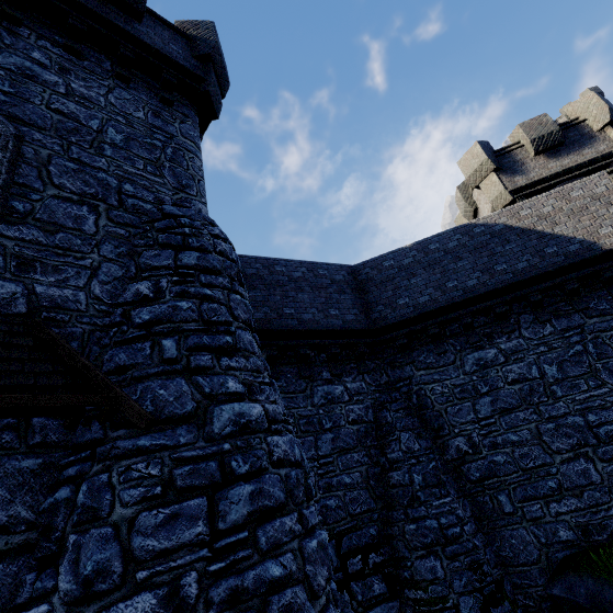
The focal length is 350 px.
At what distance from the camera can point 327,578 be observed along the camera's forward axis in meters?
4.86

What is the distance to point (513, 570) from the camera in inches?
326

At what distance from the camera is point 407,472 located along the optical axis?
350 inches

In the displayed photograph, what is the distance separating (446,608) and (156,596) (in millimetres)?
6646

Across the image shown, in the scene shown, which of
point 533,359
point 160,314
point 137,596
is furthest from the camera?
point 533,359

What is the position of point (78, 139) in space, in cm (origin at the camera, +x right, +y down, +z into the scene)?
(-428, -313, 668)

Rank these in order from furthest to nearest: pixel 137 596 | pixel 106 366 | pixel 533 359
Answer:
pixel 533 359 > pixel 106 366 > pixel 137 596

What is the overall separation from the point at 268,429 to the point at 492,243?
935cm

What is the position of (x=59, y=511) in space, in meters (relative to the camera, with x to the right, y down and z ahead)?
(-2.68, 2.24, 3.91)

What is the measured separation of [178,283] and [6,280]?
87.9 inches

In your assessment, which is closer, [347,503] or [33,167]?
[33,167]

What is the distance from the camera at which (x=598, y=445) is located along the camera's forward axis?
8603mm

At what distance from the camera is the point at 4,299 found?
4.68m

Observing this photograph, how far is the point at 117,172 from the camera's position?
6899mm

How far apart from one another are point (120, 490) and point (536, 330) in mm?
10745

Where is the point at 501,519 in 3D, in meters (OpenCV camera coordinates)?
(4.90, 5.34, 8.72)

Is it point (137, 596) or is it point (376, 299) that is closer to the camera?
point (137, 596)

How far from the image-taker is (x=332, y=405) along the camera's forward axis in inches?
384

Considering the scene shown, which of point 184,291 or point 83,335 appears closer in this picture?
point 83,335

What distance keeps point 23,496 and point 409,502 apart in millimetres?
7697

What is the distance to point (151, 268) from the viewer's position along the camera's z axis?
240 inches

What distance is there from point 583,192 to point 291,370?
34.2ft

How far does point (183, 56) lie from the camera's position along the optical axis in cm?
970
